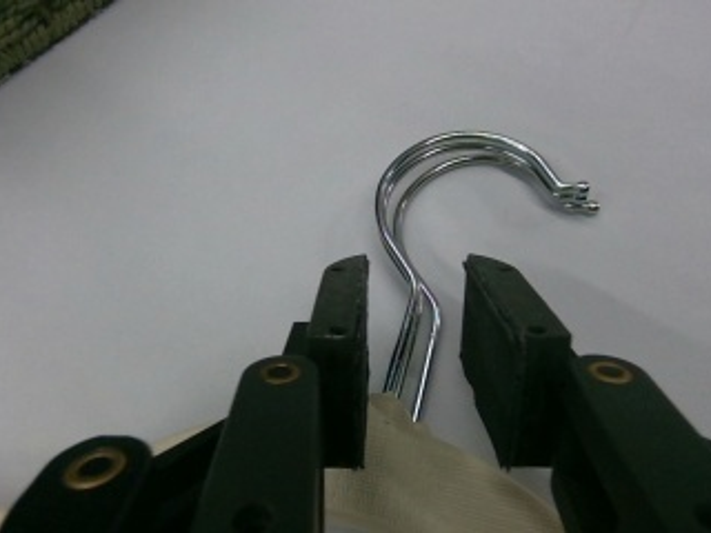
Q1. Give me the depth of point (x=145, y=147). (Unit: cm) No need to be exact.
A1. The depth is 17 cm.

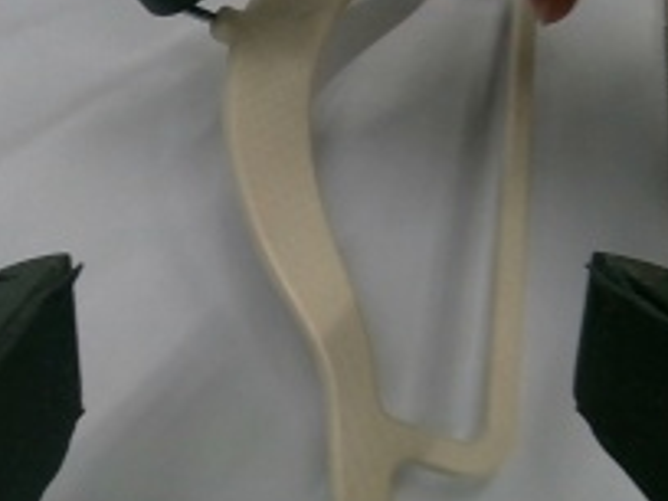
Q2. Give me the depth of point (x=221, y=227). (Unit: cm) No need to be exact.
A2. The depth is 15 cm.

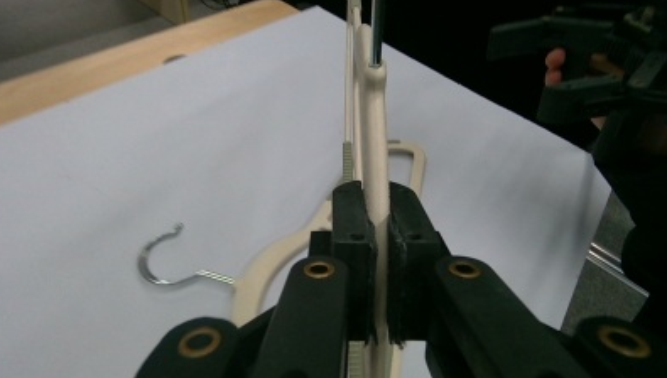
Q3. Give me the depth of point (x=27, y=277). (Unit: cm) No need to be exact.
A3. The depth is 26 cm.

